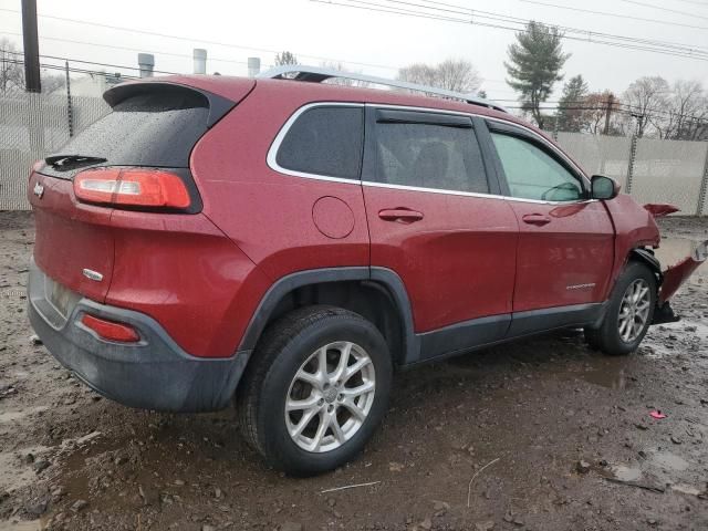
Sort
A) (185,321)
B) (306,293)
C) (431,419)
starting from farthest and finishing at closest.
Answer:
(431,419) > (306,293) > (185,321)

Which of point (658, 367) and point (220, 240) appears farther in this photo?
point (658, 367)

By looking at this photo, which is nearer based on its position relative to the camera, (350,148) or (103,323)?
(103,323)

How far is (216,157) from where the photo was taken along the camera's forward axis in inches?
93.4

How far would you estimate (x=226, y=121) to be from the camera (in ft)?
8.09

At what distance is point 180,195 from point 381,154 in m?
1.11

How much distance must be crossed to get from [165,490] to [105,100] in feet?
6.67

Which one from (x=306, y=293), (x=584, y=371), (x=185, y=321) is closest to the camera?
(x=185, y=321)

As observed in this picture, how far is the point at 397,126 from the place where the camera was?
10.1 ft

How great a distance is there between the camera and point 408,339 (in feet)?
9.97

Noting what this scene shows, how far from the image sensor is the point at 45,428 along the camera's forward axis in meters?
3.11

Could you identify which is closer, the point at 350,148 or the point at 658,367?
the point at 350,148

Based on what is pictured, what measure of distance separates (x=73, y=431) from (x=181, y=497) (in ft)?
3.03

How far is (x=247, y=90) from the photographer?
2611mm

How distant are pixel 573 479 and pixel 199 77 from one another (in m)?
2.62

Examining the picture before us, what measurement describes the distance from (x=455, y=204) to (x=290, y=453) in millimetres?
1562

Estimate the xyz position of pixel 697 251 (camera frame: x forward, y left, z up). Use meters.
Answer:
(4.68, -2.78, 0.11)

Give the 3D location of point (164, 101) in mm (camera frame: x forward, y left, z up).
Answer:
(2652, 872, 755)

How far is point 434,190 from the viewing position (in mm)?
3111

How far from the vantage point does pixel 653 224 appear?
4660 mm

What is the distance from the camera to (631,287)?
4.50 metres

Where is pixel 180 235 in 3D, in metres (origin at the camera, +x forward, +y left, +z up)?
(2.23, 0.67, 0.12)

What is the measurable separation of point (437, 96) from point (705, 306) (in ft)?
15.3
